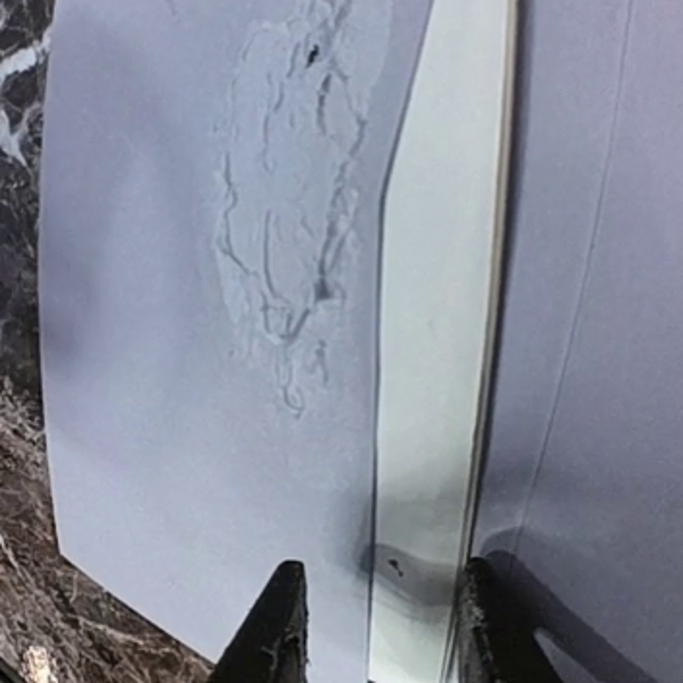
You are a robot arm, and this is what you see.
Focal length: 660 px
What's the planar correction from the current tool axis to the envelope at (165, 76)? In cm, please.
left 3.9 cm, up 6.7 cm

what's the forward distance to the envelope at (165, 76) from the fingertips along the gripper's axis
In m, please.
0.051 m

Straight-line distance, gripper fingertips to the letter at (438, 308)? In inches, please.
1.8 in

